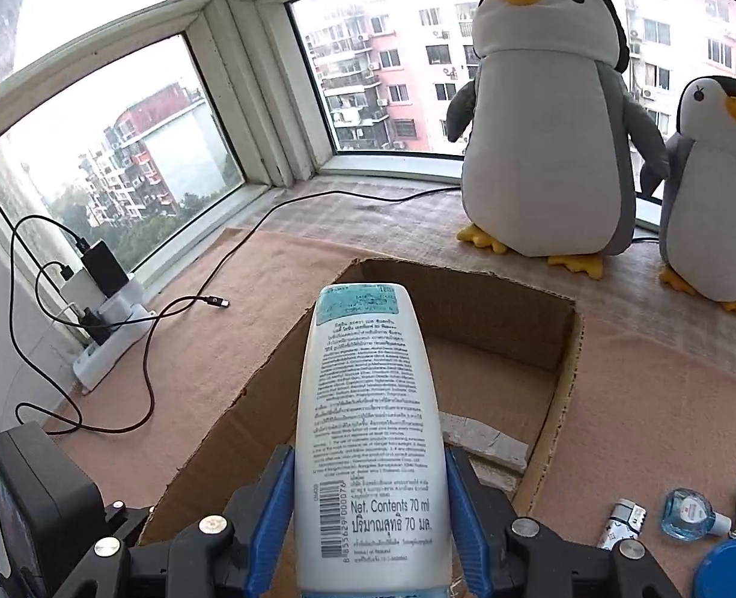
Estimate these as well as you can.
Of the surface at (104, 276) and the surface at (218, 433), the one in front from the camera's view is the surface at (218, 433).
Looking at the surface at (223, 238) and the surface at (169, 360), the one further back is the surface at (223, 238).
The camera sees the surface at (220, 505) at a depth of 7.8 in.
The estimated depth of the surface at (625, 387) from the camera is 8.4 in.
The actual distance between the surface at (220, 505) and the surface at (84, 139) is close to 19.8 in.
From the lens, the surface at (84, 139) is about 14.6 in away.
